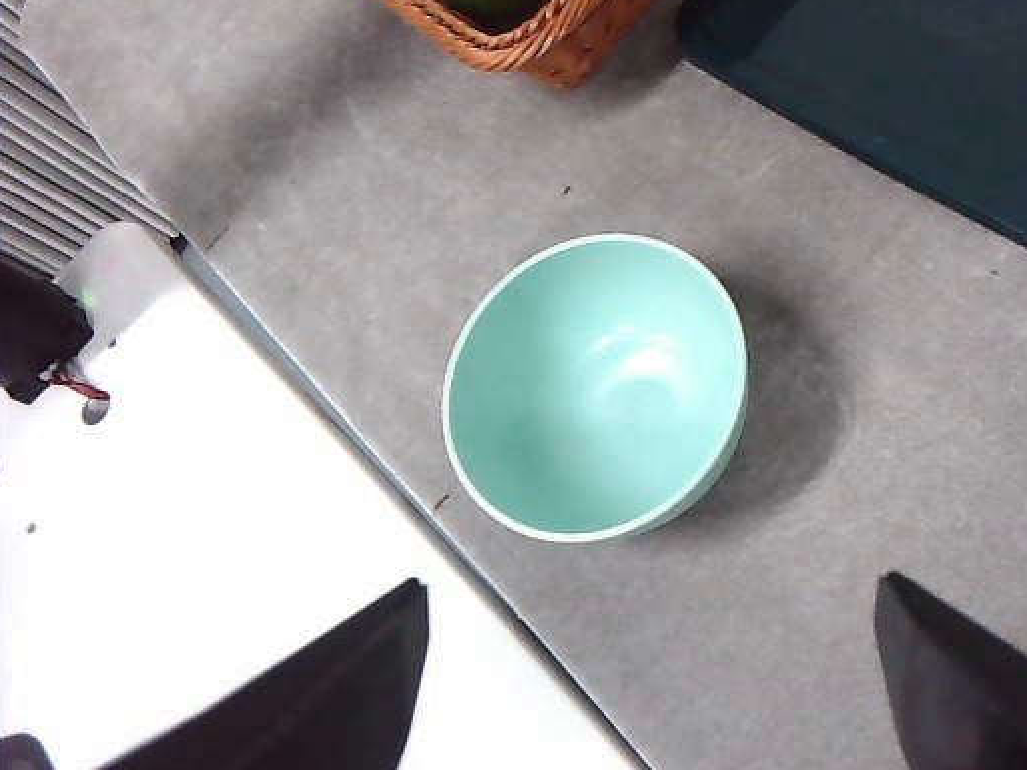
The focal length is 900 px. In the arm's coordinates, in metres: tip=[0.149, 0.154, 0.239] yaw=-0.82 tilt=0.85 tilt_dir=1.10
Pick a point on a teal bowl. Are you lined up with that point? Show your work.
Teal bowl: pixel (597, 387)
Spot straight below the gripper: (878, 718)
Gap right in the picture ≈ -0.104 m
Gap up in the picture ≈ 0.135 m
Picture right, in the arm's axes = (cos(yaw), sin(yaw)) = (cos(-0.82), sin(-0.82)) = (0.682, -0.731)
Picture up, in the arm's axes = (-sin(yaw), cos(yaw)) = (0.731, 0.682)
Move = gap right × picture right + gap up × picture up = -0.104 × (0.682, -0.731) + 0.135 × (0.731, 0.682) = (0.028, 0.168) m
Target = tip + move = (0.149, 0.154) + (0.028, 0.168) = (0.177, 0.322) m
Distance to move = √(0.028² + 0.168²) = 0.170 m
Lined up (within 0.02 m)? 0.170 ≥ 0.02, so no
